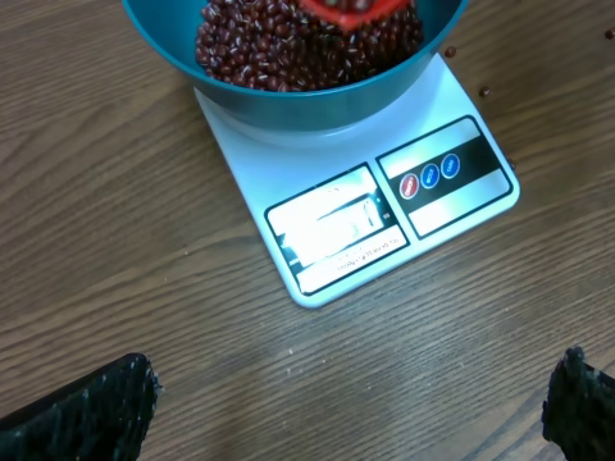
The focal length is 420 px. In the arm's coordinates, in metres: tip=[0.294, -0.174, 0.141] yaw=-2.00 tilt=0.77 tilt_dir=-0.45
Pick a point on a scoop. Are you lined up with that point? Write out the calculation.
Scoop: pixel (350, 19)
Where the gripper would land, going straight down: (352, 372)
Gap right in the image ≈ -0.003 m
Gap up in the image ≈ 0.189 m
Image right, in the arm's axes = (cos(yaw), sin(yaw)) = (cos(-2.00), sin(-2.00)) = (-0.416, -0.909)
Image up, in the arm's axes = (-sin(yaw), cos(yaw)) = (0.909, -0.416)
Move = gap right · image right + gap up · image up = -0.003 · (-0.416, -0.909) + 0.189 · (0.909, -0.416) = (0.173, -0.076) m
Goal = tip + move = (0.294, -0.174) + (0.173, -0.076) = (0.467, -0.250) m
Distance to move = √(0.173² + (-0.076)²) = 0.189 m
Lined up (within 0.02 m)? 0.189 ≥ 0.02, so no
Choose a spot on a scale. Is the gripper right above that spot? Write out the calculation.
Scale: pixel (364, 191)
Where the gripper would land, going straight down: (352, 372)
Gap right in the image ≈ 0.007 m
Gap up in the image ≈ 0.101 m
Image right, in the arm's axes = (cos(yaw), sin(yaw)) = (cos(-2.00), sin(-2.00)) = (-0.416, -0.909)
Image up, in the arm's axes = (-sin(yaw), cos(yaw)) = (0.909, -0.416)
Move = gap right · image right + gap up · image up = 0.007 · (-0.416, -0.909) + 0.101 · (0.909, -0.416) = (0.089, -0.048) m
Goal = tip + move = (0.294, -0.174) + (0.089, -0.048) = (0.383, -0.222) m
Distance to move = √(0.089² + (-0.048)²) = 0.101 m
Lined up (within 0.02 m)? 0.101 ≥ 0.02, so no
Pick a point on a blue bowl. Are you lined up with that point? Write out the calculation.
Blue bowl: pixel (327, 109)
Where the gripper would land, going straight down: (352, 372)
Gap right in the image ≈ -0.013 m
Gap up in the image ≈ 0.117 m
Image right, in the arm's axes = (cos(yaw), sin(yaw)) = (cos(-2.00), sin(-2.00)) = (-0.416, -0.909)
Image up, in the arm's axes = (-sin(yaw), cos(yaw)) = (0.909, -0.416)
Move = gap right · image right + gap up · image up = -0.013 · (-0.416, -0.909) + 0.117 · (0.909, -0.416) = (0.112, -0.037) m
Goal = tip + move = (0.294, -0.174) + (0.112, -0.037) = (0.406, -0.211) m
Distance to move = √(0.112² + (-0.037)²) = 0.118 m
Lined up (within 0.02 m)? 0.118 ≥ 0.02, so no
